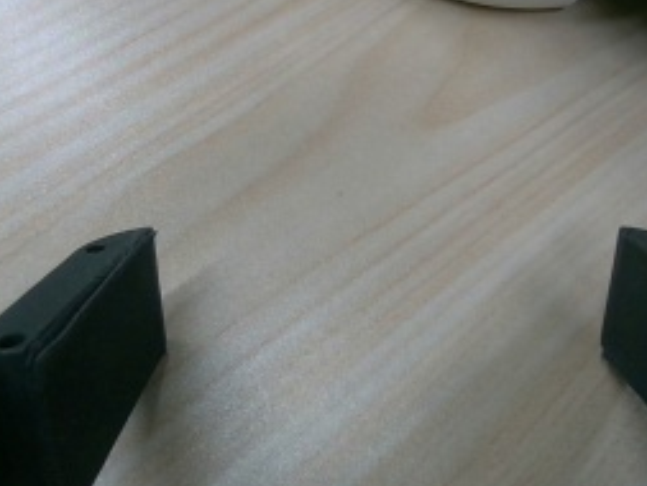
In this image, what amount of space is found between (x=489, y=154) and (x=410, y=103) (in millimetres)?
25

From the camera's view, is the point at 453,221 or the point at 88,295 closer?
the point at 88,295

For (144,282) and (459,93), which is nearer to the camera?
(144,282)

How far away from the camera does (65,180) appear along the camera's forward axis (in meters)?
0.13

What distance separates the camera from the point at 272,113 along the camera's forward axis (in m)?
0.14

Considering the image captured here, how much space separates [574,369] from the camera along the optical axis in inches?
4.51

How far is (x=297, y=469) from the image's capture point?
0.11 m

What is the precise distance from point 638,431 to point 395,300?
0.05m

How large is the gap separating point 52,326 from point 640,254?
8.5 centimetres

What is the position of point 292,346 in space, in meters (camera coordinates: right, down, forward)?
(-0.006, 0.021, 0.116)

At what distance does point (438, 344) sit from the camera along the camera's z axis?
117 millimetres

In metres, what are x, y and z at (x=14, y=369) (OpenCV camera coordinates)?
(-0.034, 0.014, 0.062)

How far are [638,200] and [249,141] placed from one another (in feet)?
0.32

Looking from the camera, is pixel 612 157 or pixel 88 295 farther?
pixel 612 157

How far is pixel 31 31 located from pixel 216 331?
10.2 cm

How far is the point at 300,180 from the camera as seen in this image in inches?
5.25

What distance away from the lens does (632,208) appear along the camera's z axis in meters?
0.13

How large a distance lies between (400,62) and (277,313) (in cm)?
7.7

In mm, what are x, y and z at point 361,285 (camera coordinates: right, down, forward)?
(8, 9, 122)

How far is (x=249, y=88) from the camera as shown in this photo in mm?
145

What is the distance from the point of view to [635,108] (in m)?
0.14
